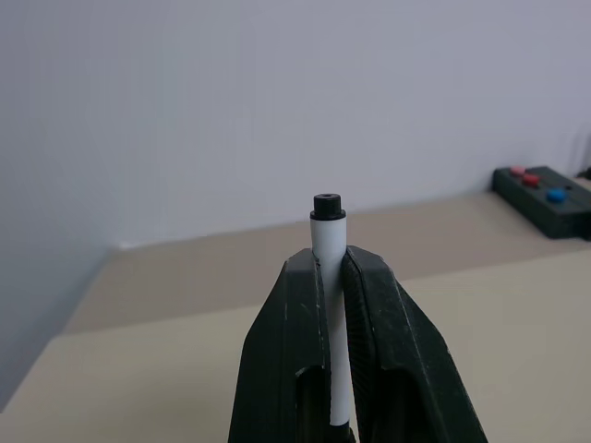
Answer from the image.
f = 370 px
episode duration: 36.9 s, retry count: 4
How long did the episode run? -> 36.9 s
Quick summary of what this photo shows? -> A dark two-fingered gripper holds a white stick with a black tip over a beige surface, with a dark box with coloured buttons off to the right.
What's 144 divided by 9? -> 144 divided by 9 is 16.
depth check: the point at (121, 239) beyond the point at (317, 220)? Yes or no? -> yes
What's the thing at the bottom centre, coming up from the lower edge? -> a dark two-fingered gripper
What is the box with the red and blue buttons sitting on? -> It's sitting on the beige surface, near the pale wall.
